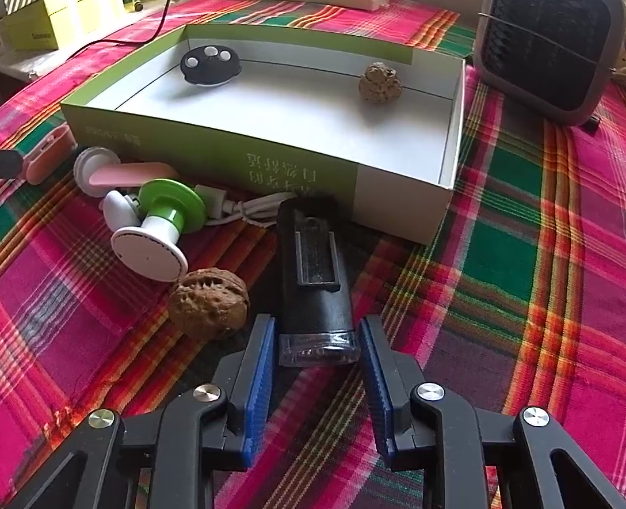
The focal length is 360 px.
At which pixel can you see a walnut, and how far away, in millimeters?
(209,304), 113 millimeters

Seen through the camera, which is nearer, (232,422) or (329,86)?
(232,422)

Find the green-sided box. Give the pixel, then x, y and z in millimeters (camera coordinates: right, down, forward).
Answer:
[213, 148], at (-46, -48, 154)

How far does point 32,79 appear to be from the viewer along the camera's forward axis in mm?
340

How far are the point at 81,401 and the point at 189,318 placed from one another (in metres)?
0.063

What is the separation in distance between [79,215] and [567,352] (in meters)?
0.255

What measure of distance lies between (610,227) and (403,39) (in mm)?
271

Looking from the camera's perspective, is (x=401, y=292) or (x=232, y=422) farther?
(x=401, y=292)

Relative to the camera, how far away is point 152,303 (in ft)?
0.453

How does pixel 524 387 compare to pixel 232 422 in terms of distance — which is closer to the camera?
pixel 232 422

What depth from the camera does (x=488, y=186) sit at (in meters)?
0.178

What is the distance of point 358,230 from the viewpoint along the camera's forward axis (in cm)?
16.0

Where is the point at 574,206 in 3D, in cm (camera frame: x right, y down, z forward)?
(15.9, -2.7, 17.2)

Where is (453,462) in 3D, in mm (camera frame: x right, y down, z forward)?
(26, 40, 55)

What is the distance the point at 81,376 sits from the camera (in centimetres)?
11.7

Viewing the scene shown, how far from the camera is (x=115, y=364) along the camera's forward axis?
0.122 m

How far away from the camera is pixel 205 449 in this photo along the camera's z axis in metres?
0.064

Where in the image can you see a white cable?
(254,208)

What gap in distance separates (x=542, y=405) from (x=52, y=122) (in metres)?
0.385

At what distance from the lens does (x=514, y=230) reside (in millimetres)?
160

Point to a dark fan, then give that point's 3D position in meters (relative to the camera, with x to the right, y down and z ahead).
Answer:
(549, 33), at (0.174, -0.158, 0.178)
